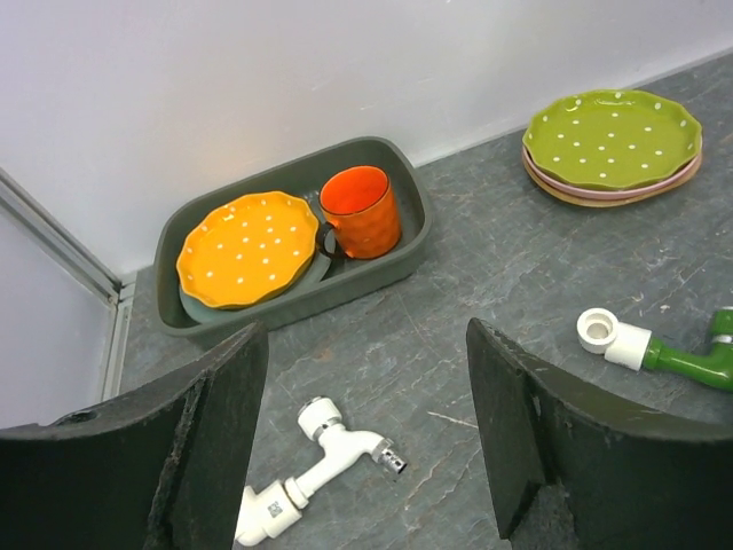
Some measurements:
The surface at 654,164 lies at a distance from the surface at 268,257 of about 48.0cm.
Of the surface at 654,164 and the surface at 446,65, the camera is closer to the surface at 654,164.
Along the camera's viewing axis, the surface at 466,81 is 63.6cm out.
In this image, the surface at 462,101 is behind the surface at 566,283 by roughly 17.4cm.
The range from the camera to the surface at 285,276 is 55.6cm.
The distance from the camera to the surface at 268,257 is 58.8cm.
